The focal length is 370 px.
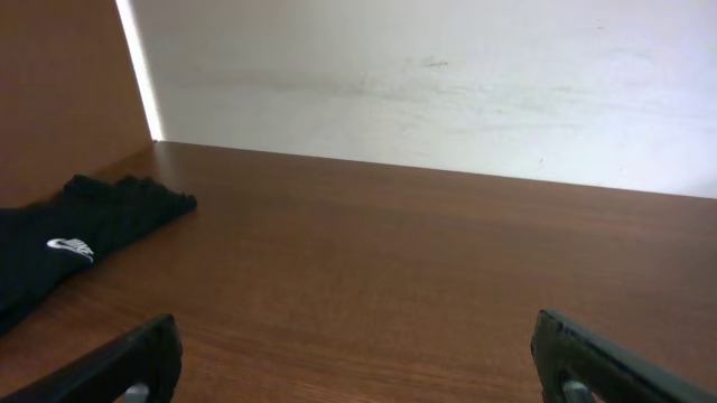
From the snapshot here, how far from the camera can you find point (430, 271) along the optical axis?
0.387 metres

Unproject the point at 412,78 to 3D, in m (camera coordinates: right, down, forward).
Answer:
(0.083, -0.193, 0.566)

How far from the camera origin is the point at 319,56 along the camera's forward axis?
582mm

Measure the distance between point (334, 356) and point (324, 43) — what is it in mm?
468

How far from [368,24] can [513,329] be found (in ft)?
1.504

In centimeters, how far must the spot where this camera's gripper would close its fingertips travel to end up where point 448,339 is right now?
24.2

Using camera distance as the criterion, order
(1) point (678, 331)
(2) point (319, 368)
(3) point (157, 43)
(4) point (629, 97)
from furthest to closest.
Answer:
(3) point (157, 43) → (4) point (629, 97) → (1) point (678, 331) → (2) point (319, 368)

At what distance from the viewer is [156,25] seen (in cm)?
61.6

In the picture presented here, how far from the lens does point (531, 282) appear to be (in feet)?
1.223

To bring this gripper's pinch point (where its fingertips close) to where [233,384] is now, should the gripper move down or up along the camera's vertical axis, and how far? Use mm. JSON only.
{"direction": "down", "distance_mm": 103}

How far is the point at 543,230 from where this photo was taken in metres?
0.461

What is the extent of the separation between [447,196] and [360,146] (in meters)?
0.186

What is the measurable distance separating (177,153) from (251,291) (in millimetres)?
425

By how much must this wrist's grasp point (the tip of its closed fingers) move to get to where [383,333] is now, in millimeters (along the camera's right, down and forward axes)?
(22, 80, 220)

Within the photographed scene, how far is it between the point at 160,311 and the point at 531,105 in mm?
550

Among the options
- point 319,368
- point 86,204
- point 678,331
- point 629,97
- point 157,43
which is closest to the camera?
point 319,368

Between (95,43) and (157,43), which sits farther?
(157,43)

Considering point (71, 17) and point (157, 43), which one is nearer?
point (71, 17)

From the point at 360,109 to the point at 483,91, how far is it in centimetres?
19.6

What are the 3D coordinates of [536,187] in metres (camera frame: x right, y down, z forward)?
(0.277, -0.023, 0.569)

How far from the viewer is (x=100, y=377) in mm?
66

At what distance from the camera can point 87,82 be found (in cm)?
56.1

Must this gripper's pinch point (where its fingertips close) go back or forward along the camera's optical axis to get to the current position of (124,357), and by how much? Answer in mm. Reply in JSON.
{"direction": "back", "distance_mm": 22}

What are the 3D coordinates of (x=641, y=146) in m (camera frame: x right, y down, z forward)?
(0.420, -0.084, 0.537)

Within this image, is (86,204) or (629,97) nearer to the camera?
(86,204)

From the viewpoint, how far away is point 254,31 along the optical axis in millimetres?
586

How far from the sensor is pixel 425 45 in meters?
0.540
